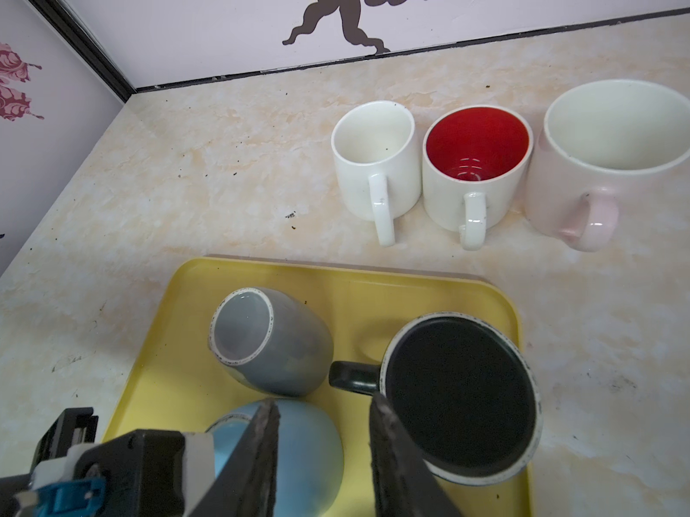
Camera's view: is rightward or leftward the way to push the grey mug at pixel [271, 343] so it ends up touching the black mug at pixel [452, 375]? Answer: Rightward
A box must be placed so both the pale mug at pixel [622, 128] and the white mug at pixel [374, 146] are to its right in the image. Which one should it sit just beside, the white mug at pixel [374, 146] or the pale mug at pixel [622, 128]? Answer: The white mug
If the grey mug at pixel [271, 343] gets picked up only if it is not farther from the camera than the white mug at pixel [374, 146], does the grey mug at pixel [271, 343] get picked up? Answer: Yes
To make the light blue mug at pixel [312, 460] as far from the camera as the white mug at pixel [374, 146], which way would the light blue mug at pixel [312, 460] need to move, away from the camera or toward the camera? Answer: Away from the camera
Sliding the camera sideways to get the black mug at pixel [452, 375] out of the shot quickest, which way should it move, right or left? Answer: Left
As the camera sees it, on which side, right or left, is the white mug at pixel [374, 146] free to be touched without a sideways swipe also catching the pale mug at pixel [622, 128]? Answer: Left
